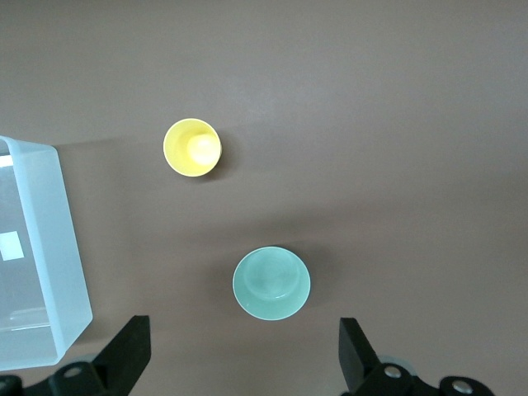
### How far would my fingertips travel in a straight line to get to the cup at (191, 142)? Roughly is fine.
37 cm

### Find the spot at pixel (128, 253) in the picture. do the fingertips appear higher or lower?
lower

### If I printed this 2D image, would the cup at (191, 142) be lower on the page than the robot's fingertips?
no

